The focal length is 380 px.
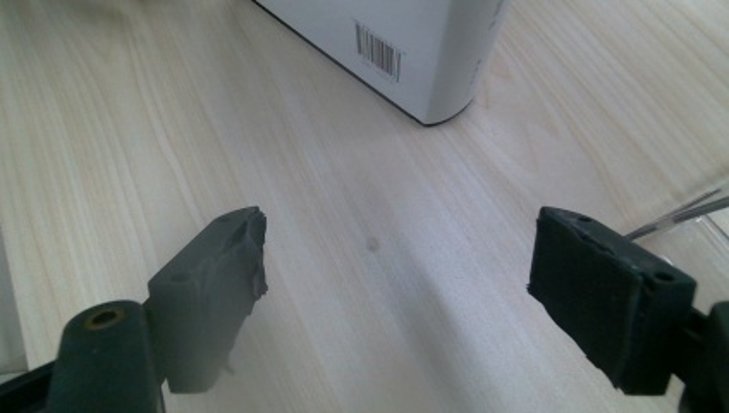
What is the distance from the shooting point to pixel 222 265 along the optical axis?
0.072m

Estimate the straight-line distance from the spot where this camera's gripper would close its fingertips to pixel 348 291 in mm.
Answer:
61

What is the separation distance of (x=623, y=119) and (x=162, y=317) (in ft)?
0.718

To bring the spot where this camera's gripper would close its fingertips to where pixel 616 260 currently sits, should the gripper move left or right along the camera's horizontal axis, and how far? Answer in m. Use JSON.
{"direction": "right", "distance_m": 0.038}

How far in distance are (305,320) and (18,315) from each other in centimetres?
12.5

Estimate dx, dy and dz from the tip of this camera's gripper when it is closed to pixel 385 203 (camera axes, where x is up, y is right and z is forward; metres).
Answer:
(0.007, 0.002, 0.064)

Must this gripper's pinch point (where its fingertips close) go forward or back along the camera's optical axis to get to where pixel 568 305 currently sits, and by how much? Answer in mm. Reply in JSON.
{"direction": "back", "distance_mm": 32}

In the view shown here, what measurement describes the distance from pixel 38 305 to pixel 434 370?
0.173 metres

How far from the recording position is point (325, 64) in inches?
8.10

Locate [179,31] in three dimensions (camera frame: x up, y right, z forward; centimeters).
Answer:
(10.2, -10.8, 21.7)

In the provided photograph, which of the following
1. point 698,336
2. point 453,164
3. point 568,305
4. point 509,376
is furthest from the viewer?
point 453,164

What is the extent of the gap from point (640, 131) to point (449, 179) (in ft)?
0.334

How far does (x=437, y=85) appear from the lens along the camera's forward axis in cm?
15.8

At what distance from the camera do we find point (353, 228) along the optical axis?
173mm

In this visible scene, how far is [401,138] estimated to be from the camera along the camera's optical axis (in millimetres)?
188

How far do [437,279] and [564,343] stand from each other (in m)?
0.058

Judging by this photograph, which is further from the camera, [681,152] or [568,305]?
[681,152]

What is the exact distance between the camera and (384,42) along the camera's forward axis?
0.519 ft

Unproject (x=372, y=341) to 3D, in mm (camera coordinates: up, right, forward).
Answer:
(-57, 3, 156)

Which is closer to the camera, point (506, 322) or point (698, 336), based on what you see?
point (698, 336)

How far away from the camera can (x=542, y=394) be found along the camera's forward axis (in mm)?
148

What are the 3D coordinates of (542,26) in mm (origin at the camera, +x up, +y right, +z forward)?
(102, 101, 211)

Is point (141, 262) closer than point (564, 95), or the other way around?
point (141, 262)

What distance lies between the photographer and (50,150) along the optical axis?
18.9 cm

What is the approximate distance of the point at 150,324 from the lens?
63 mm

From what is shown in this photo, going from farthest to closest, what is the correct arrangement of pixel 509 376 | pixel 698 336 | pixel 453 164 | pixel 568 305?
pixel 453 164 → pixel 509 376 → pixel 568 305 → pixel 698 336

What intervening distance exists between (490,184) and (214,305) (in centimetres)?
14.4
